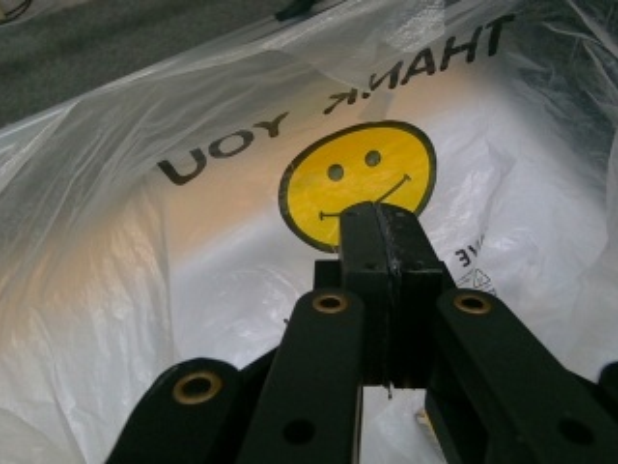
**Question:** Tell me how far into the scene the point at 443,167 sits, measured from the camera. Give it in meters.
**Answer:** It's 0.305 m away.

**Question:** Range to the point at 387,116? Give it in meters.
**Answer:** About 0.273 m.

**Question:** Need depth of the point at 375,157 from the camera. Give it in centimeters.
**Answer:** Looks like 28.9 cm.

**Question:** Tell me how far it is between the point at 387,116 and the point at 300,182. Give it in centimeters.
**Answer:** Around 7.2 cm.

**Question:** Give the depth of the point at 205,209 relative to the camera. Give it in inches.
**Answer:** I'd say 10.7 in.

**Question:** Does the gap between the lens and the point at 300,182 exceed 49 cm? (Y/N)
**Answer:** N

